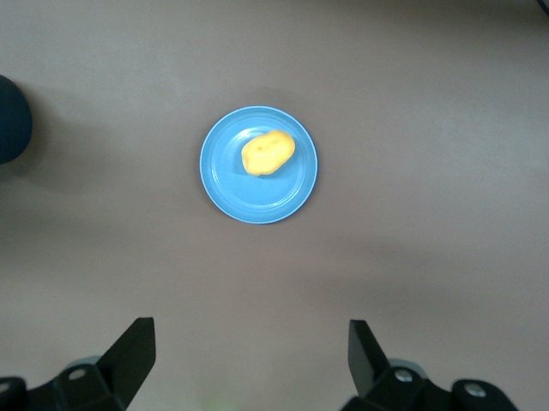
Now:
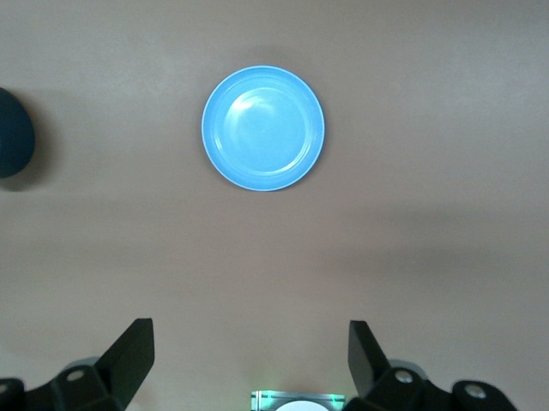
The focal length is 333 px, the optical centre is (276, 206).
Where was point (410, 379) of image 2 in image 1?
on the gripper
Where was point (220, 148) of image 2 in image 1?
[216, 177]
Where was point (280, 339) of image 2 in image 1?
[240, 367]
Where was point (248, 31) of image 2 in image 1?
[260, 72]
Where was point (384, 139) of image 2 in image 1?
[370, 192]
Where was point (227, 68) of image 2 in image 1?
[235, 102]
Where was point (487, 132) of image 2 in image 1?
[463, 202]
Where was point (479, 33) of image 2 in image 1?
[467, 114]
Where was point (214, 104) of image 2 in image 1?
[217, 133]
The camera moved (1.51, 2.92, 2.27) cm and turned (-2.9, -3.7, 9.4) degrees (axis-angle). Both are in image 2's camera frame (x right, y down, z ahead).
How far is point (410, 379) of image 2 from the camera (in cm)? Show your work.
In image 1: it moves with the camera, so can't triangulate
Depth ≈ 10.1 cm
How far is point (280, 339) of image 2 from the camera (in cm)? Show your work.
In image 1: (240, 367)
Lens distortion: small
With the camera's turn undone = (240, 367) rotated by (2.9, 3.7, -9.4) degrees = (287, 348)
Shift in y = 348 - 339 = 9 px, too small to triangulate
Depth ≈ 64.9 cm
